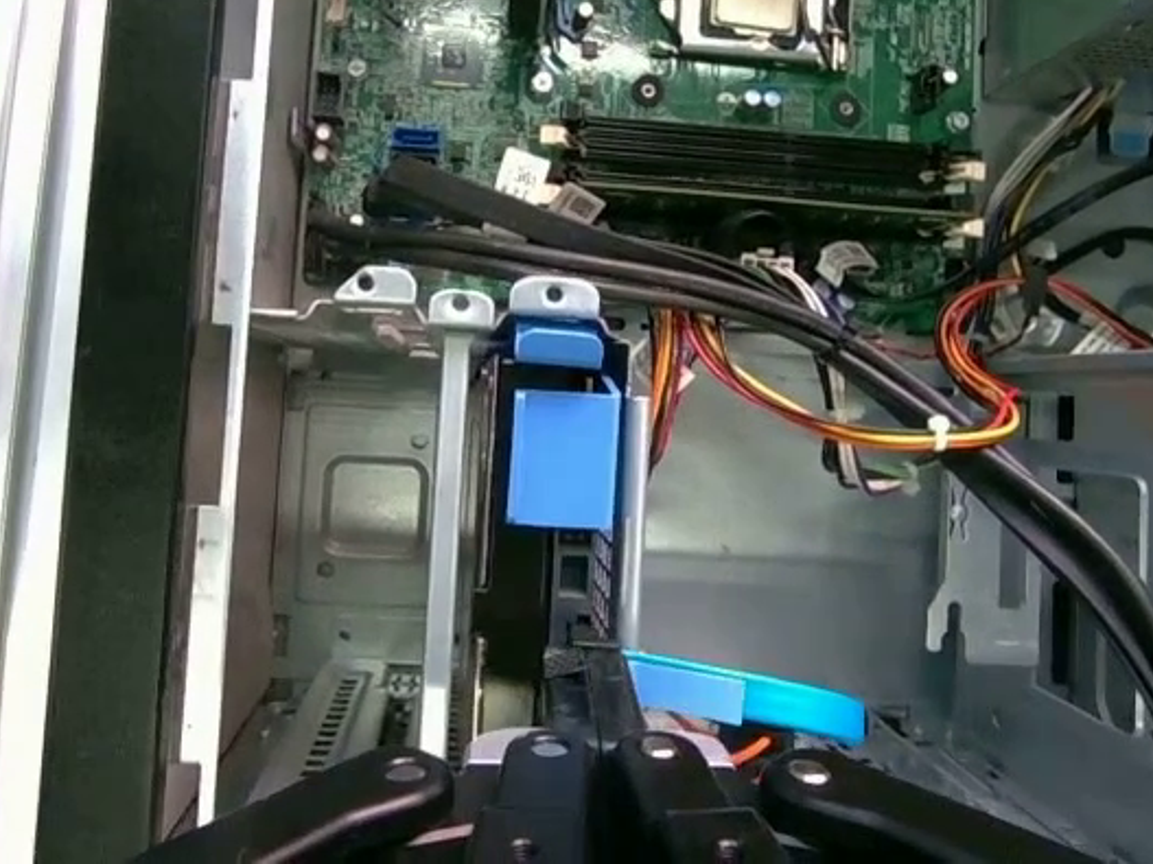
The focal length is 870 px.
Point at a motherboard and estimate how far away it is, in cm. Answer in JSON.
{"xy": [709, 16], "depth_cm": 31.3}
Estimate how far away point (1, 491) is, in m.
0.310
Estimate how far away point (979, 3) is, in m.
0.329
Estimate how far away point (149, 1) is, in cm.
14.8
